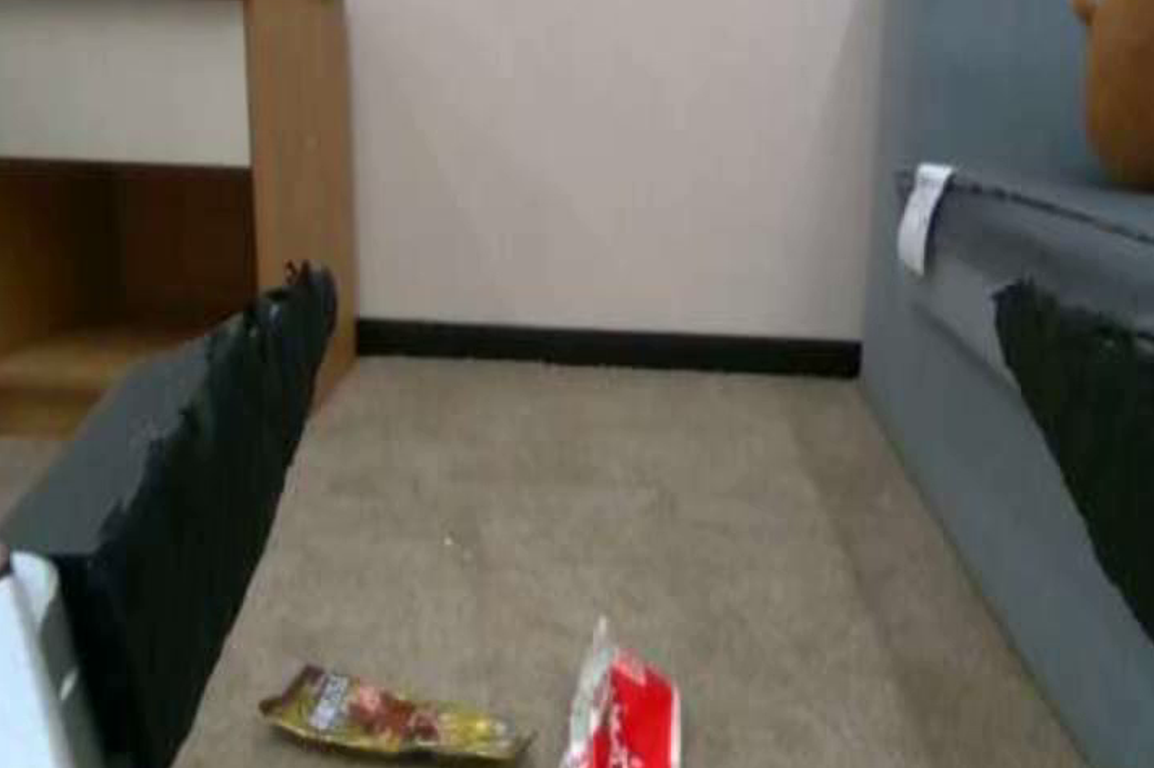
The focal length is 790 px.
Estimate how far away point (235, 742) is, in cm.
60.8
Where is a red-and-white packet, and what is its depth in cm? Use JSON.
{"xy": [621, 728], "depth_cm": 59.9}
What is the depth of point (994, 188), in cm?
74.4
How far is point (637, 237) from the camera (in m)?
1.28
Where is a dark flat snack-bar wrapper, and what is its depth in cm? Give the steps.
Pixel: (393, 713)
Endpoints: (385, 757), (401, 695)
Apparent span = sqrt((401 - 385)**2 + (757 - 695)**2) = 64 px
Physical span ~ 4.7 cm
Distance = focal length * physical span / apparent span = 790 * 4.7 / 64 = 58.0 cm
